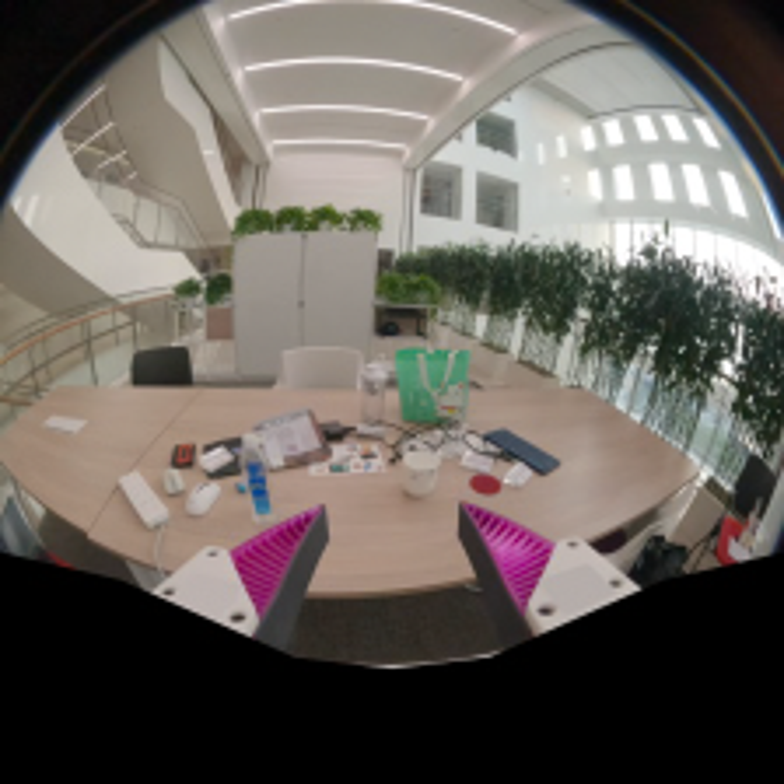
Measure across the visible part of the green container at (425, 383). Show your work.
Actual span ≈ 23.7 cm
Edges: (400, 386), (467, 386)
Apparent span = 467 − 400 = 67 px
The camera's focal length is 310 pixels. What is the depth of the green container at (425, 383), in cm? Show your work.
Depth = focal length × actual span ÷ apparent span = 310 × 23.7 ÷ 67 = 109.7 cm
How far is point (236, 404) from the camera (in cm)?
113.5
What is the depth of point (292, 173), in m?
6.447
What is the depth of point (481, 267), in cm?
412.6
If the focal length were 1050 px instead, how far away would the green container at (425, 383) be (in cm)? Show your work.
Depth = focal length × actual span ÷ apparent span = 1050 × 23.7 ÷ 67 = 371.4 cm
